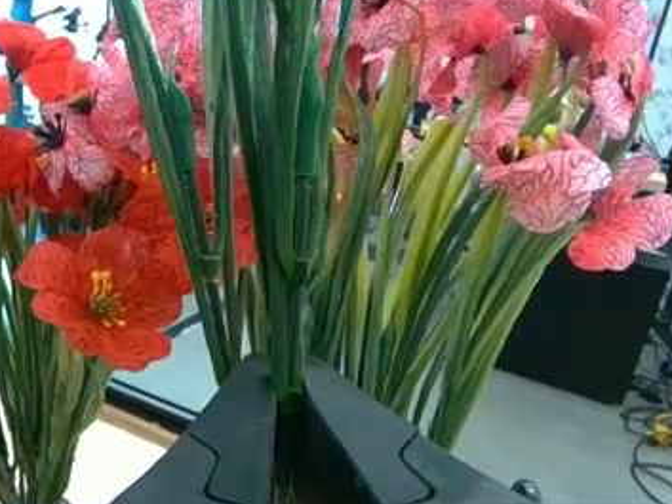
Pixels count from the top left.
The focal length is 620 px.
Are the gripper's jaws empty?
No, they hold green stems.

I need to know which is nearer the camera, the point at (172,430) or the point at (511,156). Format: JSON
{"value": "point at (511,156)"}

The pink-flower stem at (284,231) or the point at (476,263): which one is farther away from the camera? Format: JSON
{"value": "point at (476,263)"}

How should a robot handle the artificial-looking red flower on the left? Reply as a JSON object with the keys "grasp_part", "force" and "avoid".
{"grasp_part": "stem", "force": "gentle", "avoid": "crushing the petals"}

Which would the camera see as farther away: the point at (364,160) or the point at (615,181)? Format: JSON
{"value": "point at (615,181)"}

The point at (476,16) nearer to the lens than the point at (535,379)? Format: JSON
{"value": true}

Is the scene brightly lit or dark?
Brightly lit.

